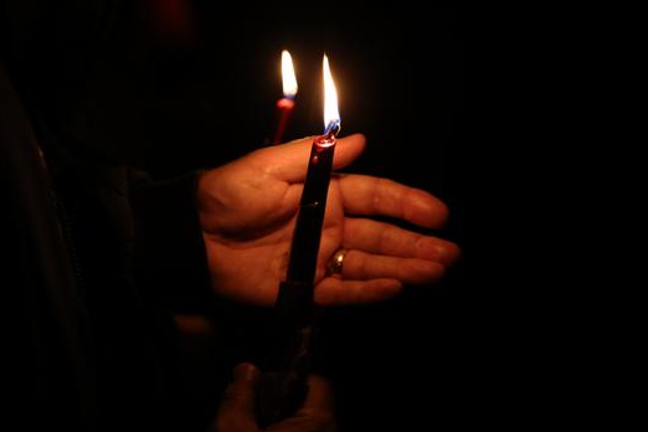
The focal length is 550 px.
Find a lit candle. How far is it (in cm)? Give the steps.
Location: (302, 277)
Edge pixels: (274, 421), (324, 56)
Span in the image = sqrt((324 - 274)^2 + (421 - 56)^2) = 368 px
Real span: about 24.0 cm
Distance = focal length * real span / span in the image = 550 * 24.0 / 368 = 35.9 cm
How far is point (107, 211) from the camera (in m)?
0.40
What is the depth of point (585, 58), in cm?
46.0
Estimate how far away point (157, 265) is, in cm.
46.4
